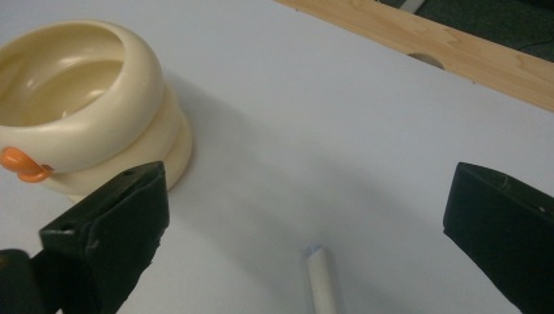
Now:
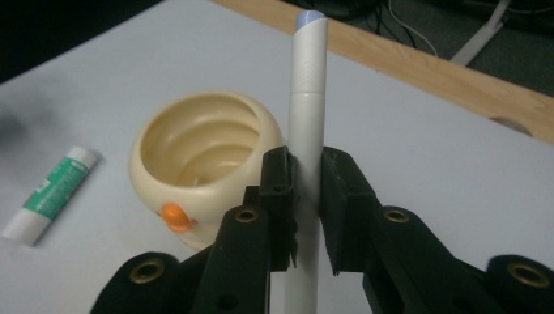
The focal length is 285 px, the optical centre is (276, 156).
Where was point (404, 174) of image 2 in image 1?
[317, 113]
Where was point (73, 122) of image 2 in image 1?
out of view
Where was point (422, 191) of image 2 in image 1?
[334, 128]
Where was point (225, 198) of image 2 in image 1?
[80, 137]
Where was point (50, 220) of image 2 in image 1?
out of view
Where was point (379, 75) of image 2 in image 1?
[298, 14]
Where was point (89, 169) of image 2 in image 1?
out of view
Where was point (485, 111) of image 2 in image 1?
[403, 48]
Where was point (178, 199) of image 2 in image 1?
[19, 142]
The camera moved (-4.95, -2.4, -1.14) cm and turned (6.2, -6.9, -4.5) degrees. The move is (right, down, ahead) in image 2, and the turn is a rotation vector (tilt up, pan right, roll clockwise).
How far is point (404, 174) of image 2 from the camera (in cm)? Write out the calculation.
Match in image 1: (317, 113)
Lens distortion: small
With the camera's turn undone = (317, 113) rotated by (-6.2, 6.9, 4.5) degrees = (354, 148)
Shift in x = 354 - 404 = -50 px
Pixels from centre = 354 - 276 = 78 px
Depth = (focal length × move right - pixels from centre × move ahead) / shift = (285 × (-4.95) - 78 × (-1.14)) / (-50) = (-1410.75 - (-88.92)) / (-50) = -1321.83 / (-50) = 26.4 cm
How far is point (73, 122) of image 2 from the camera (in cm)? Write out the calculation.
Match in image 1: out of view, so can't triangulate
Depth ≈ 34.4 cm
